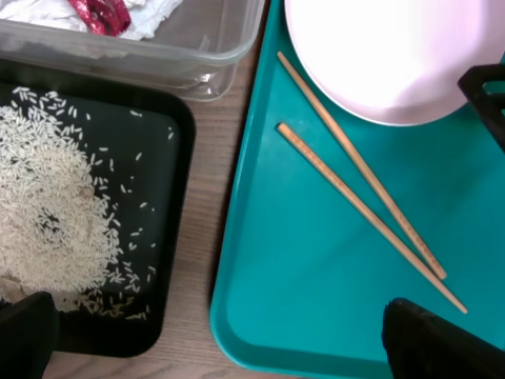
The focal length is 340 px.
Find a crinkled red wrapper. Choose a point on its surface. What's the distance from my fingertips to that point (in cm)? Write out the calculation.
Where the fingertips would meet: pixel (218, 311), depth ≈ 9.5 cm
Crinkled red wrapper: pixel (105, 15), depth ≈ 22.3 cm
Forward = object depth - fingertip depth = 22.3 - 9.5 = 12.8 cm
Right of the fingertips ≈ -7.5 cm
Down from the fingertips ≈ -14.9 cm
Straight-line distance = √(forward² + right² + down²) = √(12.8² + (-7.5)² + (-14.9)²) = 21.0 cm
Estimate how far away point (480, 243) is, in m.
0.310
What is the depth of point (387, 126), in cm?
29.0
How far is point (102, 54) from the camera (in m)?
0.192
